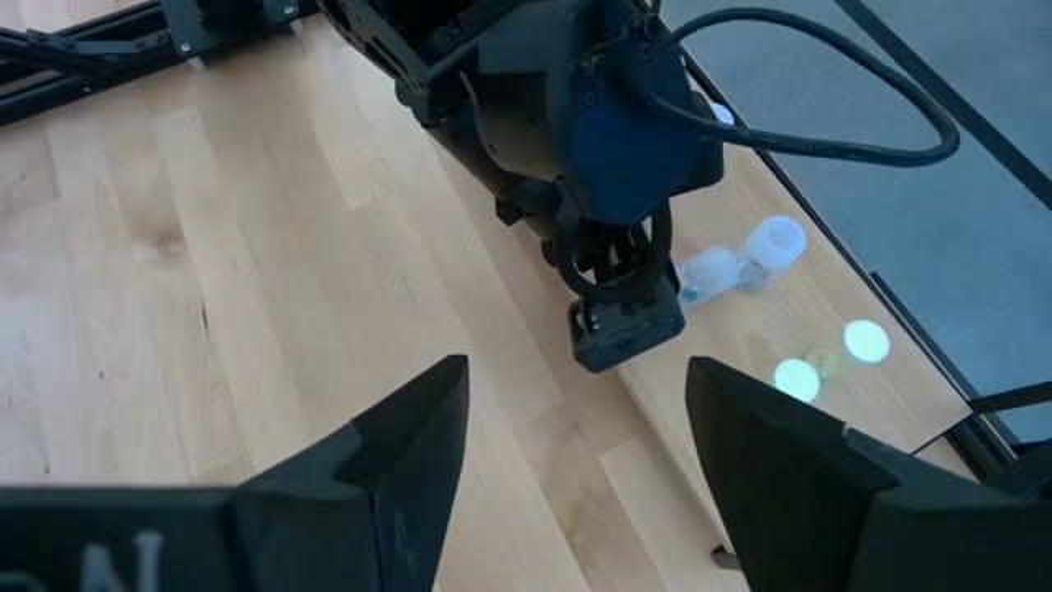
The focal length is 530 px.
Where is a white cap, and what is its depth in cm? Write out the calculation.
Position in the image: (776, 244)
Endpoints: (757, 262), (798, 222)
Size in the image = sqrt((798 - 757)^2 + (262 - 222)^2) = 57 px
Actual size ≈ 3.6 cm
Depth = focal length * actual size / size in the image = 530 * 3.6 / 57 = 33.5 cm
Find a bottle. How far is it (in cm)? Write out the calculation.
Position in the image: (707, 272)
Endpoints: (695, 255), (716, 297)
Size in the image = sqrt((716 - 695)^2 + (297 - 255)^2) = 47 px
Actual size ≈ 3.3 cm
Depth = focal length * actual size / size in the image = 530 * 3.3 / 47 = 37.2 cm
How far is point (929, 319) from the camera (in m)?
1.34
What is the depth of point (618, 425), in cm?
40.7
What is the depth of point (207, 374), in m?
0.43
